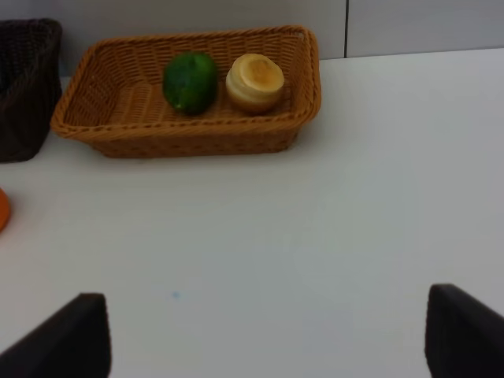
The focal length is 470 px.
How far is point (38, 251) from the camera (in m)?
0.488
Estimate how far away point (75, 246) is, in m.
0.487
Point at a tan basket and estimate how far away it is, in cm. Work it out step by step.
Location: (188, 146)
Edges: (57, 105), (320, 86)
Span in pixels = √((320 - 57)² + (105 - 86)²) = 264 px
True span ≈ 29.2 cm
Depth = focal length × true span / span in pixels = 470 × 29.2 / 264 = 52.0 cm
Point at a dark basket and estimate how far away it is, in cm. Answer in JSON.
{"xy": [23, 87], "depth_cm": 52.7}
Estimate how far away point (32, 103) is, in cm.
55.1
